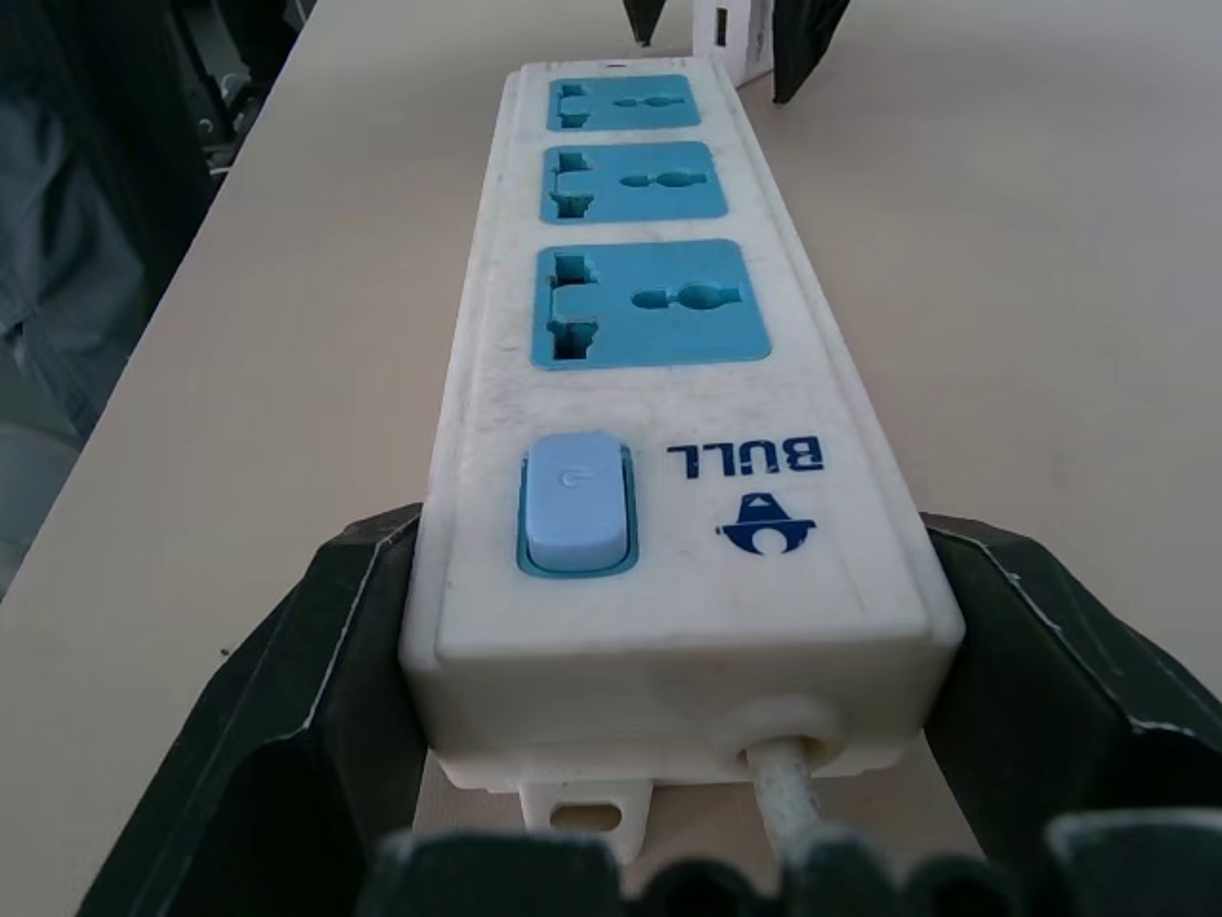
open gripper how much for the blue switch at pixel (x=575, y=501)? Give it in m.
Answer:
Something like 0.011 metres.
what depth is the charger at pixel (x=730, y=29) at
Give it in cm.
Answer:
25.6 centimetres from the camera.
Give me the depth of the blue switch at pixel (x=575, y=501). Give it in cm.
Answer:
Roughly 7.8 centimetres from the viewpoint.
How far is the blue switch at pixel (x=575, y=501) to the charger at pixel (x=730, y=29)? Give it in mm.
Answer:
Roughly 238 millimetres in a straight line.
